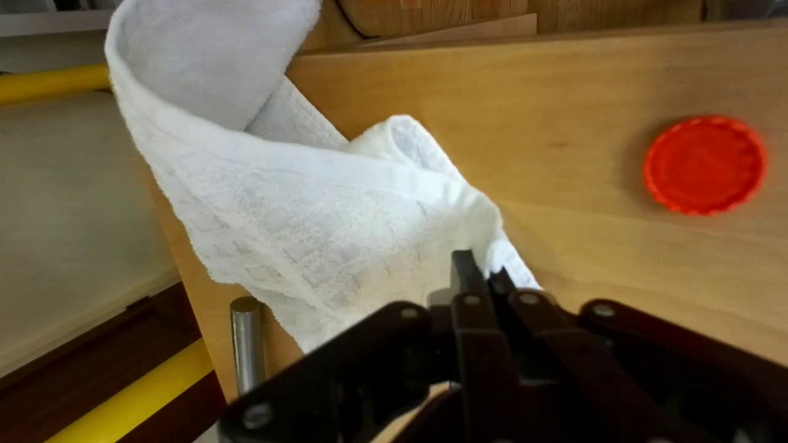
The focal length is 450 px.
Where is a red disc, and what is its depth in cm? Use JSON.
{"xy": [705, 164], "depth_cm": 14.2}
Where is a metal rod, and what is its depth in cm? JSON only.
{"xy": [247, 344], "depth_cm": 33.8}
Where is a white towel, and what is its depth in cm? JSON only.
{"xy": [332, 227], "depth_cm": 19.4}
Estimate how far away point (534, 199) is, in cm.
18.2
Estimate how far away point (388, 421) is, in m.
0.114
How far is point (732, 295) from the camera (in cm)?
15.6
